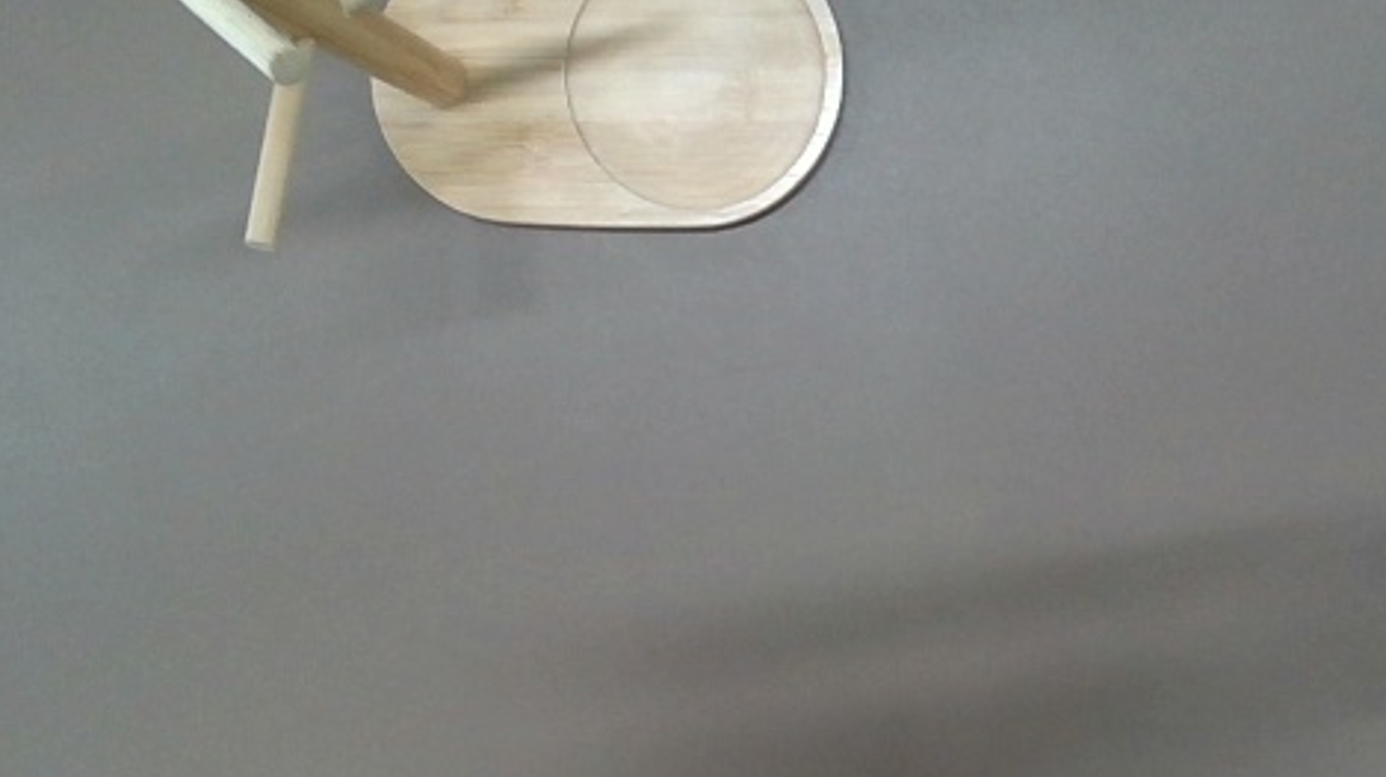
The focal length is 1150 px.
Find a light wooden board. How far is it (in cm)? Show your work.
Pixel: (654, 60)
Endpoints: (471, 72), (840, 72)
Size in the image = 840 - 471 = 369 px
Actual size ~ 17.0 cm
Depth = focal length * actual size / size in the image = 1150 * 17.0 / 369 = 53.0 cm
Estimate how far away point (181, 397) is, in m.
0.56
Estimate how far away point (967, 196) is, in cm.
53.1
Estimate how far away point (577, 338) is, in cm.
55.1
